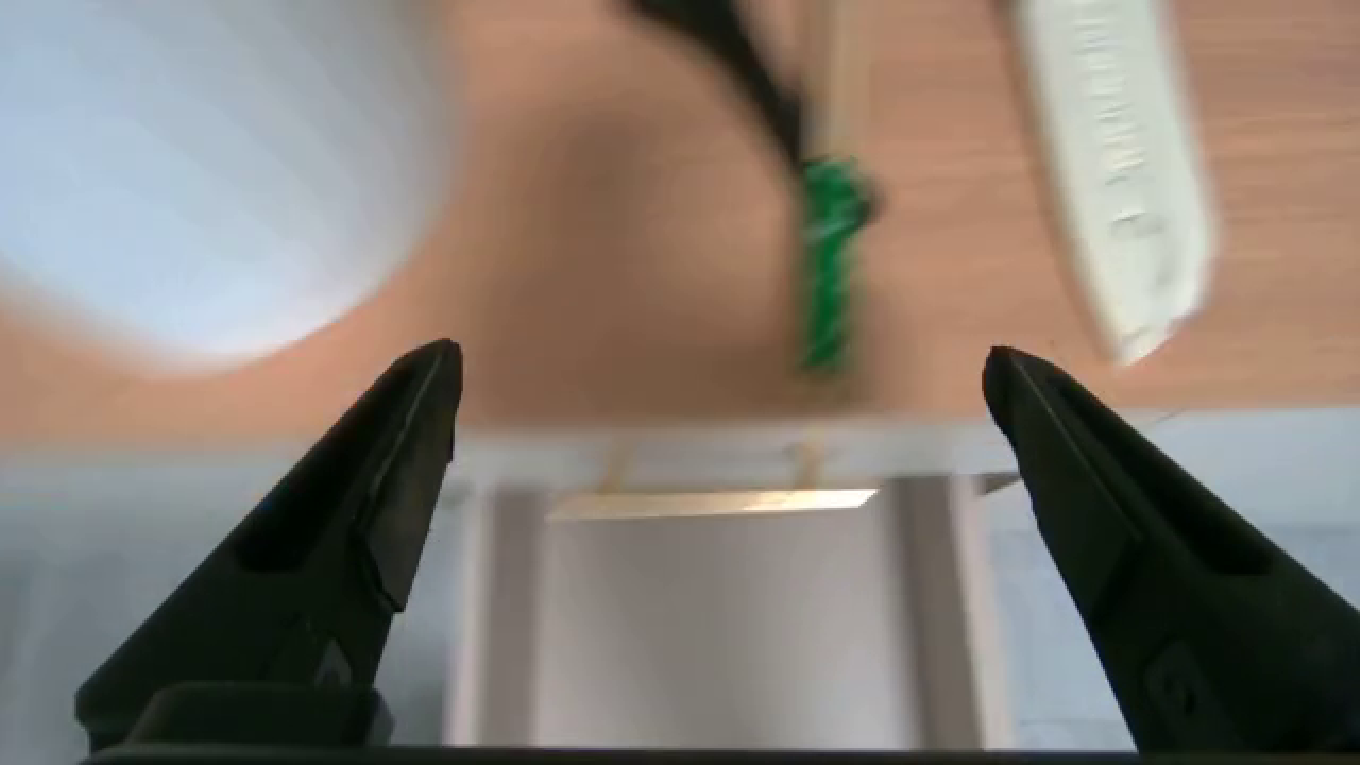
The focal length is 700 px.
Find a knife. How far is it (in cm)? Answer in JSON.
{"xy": [1116, 171], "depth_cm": 23.5}
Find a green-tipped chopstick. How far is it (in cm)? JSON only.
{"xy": [829, 287], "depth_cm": 23.1}
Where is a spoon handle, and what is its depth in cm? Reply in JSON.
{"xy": [740, 69], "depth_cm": 26.4}
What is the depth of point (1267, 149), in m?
0.23
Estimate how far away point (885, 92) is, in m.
0.25
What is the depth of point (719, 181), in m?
0.25
